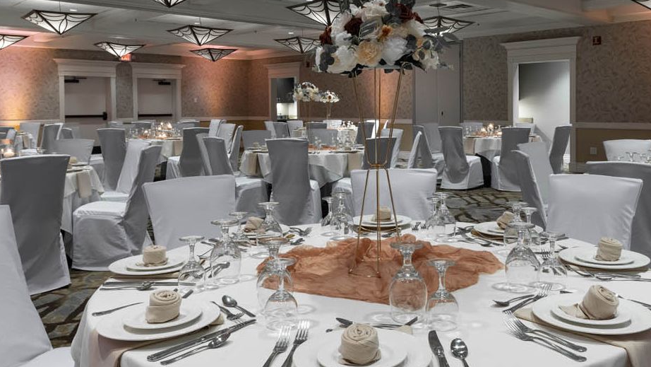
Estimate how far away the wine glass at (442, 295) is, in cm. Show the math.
Edges: (443, 259), (443, 330)
Physical size parallel to the image plane ≈ 16.8 cm
Apparent size = 330 − 259 = 71 px
Focal length ≈ 640 px
Distance = focal length × physical size / apparent size = 640 × 16.8 / 71 = 151.4 cm
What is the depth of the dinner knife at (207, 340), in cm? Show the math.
Edges: (147, 360), (255, 321)
Physical size parallel to the image plane ≈ 25.9 cm
Apparent size = √((255 − 147)² + (360 − 321)²) = 115 px
Distance = focal length × physical size / apparent size = 640 × 25.9 / 115 = 144.1 cm
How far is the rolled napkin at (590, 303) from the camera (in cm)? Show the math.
Edges: (559, 306), (616, 313)
Physical size parallel to the image plane ≈ 13.4 cm
Apparent size = √((616 − 559)² + (313 − 306)²) = 57 px
Distance = focal length × physical size / apparent size = 640 × 13.4 / 57 = 150.5 cm
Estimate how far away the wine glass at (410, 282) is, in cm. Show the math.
Edges: (408, 242), (408, 324)
Physical size parallel to the image plane ≈ 18.4 cm
Apparent size = 324 − 242 = 82 px
Distance = focal length × physical size / apparent size = 640 × 18.4 / 82 = 143.6 cm
